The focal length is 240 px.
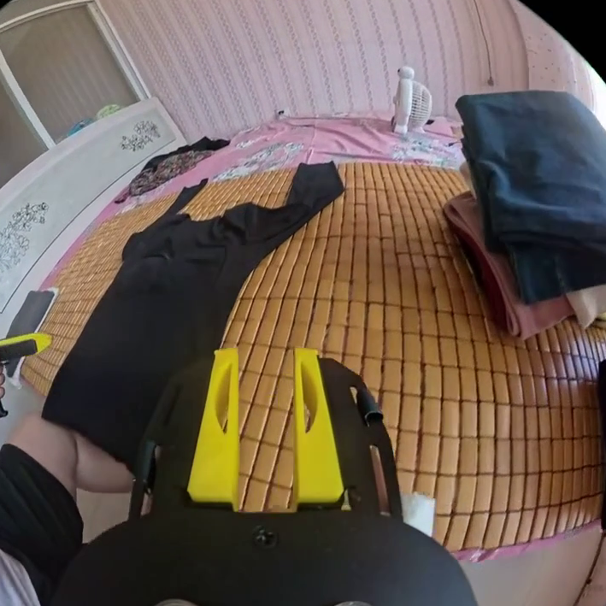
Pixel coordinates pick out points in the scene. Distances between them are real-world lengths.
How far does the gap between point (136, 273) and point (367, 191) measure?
1.679 feet

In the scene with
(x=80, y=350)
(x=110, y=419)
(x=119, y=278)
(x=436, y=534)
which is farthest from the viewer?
(x=119, y=278)

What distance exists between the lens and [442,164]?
0.580m

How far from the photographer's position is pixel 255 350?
0.921ft

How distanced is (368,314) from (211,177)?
789 mm

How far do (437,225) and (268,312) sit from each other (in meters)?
0.334

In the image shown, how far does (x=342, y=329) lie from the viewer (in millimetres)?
280

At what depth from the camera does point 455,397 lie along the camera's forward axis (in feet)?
0.686

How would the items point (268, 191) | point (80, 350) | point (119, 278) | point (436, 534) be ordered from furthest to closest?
point (268, 191)
point (119, 278)
point (80, 350)
point (436, 534)

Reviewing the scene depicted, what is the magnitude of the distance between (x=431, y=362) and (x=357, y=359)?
8.2 cm

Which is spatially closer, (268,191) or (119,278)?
(119,278)

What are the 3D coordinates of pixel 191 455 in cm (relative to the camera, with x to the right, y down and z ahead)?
(-3.3, 4.4, 5.6)

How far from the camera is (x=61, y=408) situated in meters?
0.253

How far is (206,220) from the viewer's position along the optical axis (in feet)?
1.734

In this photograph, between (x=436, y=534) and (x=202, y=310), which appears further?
(x=202, y=310)

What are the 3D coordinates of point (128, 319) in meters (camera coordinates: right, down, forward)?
(-0.301, 0.017, 0.346)

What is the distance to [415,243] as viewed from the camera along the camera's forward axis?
0.368 m

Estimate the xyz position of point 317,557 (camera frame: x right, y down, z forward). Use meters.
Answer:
(0.006, 0.051, 0.031)

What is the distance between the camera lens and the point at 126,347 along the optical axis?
30.8 centimetres

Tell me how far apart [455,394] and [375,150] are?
29.33 inches

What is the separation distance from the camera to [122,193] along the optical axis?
1.028 meters

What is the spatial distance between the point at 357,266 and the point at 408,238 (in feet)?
0.373

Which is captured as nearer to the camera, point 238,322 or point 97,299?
point 238,322
